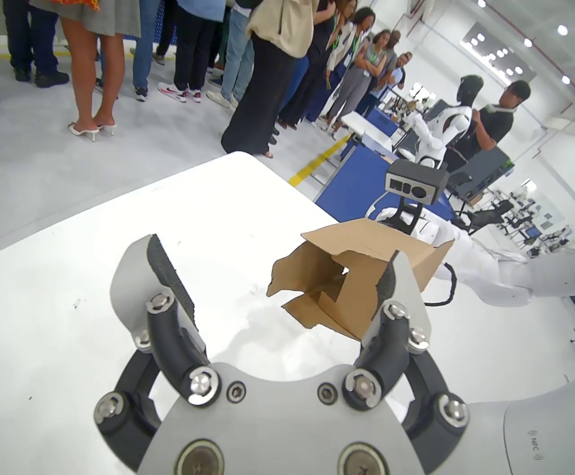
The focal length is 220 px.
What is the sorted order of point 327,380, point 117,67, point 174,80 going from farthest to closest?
point 174,80 > point 117,67 > point 327,380

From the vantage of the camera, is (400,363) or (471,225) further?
(471,225)

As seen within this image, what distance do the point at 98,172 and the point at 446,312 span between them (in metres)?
3.21

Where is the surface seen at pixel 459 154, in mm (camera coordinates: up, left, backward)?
(901, -1818, -2074)

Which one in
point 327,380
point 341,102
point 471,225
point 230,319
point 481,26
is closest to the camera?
point 327,380

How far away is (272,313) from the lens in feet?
1.33

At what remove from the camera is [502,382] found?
192.9 cm

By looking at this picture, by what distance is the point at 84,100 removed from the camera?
116.7cm

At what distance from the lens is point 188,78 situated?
6.945ft

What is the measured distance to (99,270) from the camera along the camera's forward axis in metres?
0.31

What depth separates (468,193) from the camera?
3975mm

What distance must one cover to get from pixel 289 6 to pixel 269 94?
500 millimetres

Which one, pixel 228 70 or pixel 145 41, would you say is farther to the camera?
pixel 228 70

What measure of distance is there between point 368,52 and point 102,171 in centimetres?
337.4

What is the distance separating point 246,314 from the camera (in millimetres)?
382

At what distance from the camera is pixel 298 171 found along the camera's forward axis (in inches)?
93.86

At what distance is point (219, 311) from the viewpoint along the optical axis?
363 mm

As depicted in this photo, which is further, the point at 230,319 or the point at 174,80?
the point at 174,80

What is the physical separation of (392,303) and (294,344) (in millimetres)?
342

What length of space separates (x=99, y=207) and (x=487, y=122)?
2750mm

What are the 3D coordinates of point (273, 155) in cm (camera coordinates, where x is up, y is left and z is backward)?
(96.2, 6.5, -235.2)

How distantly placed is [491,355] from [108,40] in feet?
13.45

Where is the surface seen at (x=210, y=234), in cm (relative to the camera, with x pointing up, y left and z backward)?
(1.9, 14.6, -45.1)
